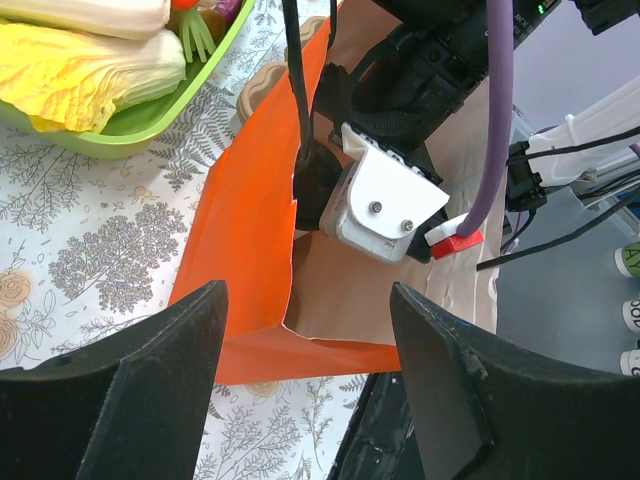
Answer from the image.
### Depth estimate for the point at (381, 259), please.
19.1 cm

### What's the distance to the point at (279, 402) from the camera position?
40.3 cm

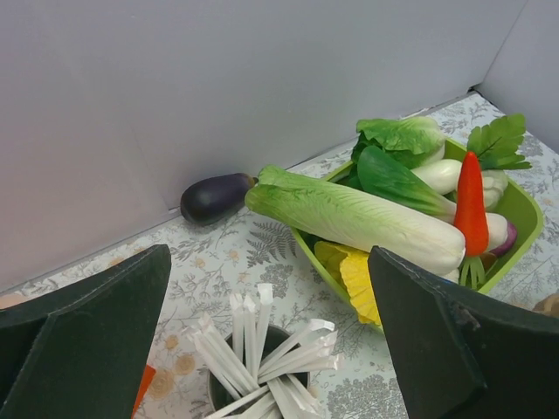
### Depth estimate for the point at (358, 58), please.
57.4 cm

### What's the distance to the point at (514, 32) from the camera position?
71.9 cm

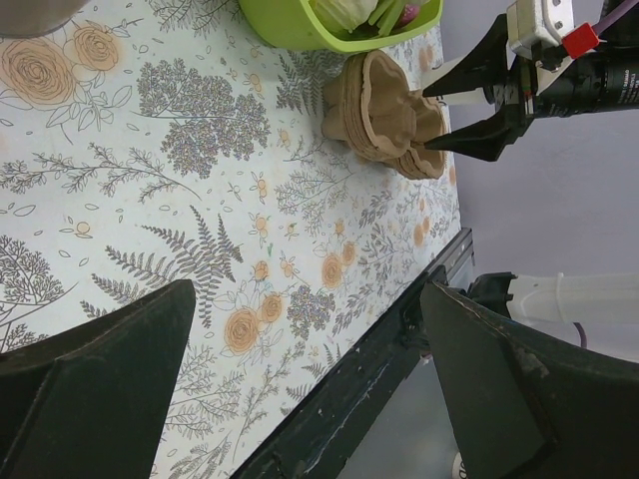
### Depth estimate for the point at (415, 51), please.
64.8 cm

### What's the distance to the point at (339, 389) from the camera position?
48.2 cm

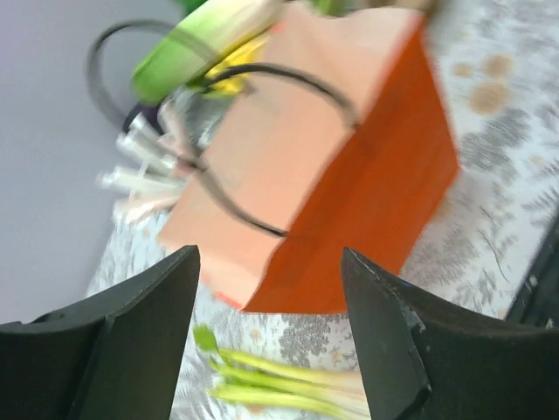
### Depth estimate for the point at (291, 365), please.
47.7 cm

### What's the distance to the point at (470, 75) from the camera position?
42.7 cm

